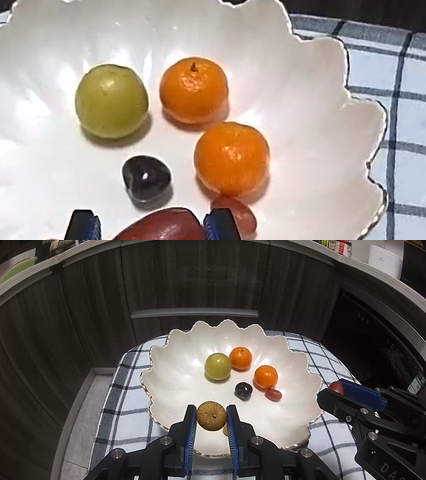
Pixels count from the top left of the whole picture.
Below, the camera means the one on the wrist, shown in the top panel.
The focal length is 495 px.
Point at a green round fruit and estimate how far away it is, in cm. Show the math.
Pixel: (112, 102)
Opposite edges: (109, 63), (114, 142)
Apparent size = √((114 − 109)² + (142 − 63)²) = 79 px
Physical size ≈ 5.0 cm
Distance from the camera = focal length × physical size ÷ apparent size = 495 × 5.0 ÷ 79 = 31.3 cm
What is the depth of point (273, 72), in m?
0.331
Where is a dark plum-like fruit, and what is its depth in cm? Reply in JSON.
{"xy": [145, 178], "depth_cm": 27.6}
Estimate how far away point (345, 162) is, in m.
0.253
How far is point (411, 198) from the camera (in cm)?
27.8
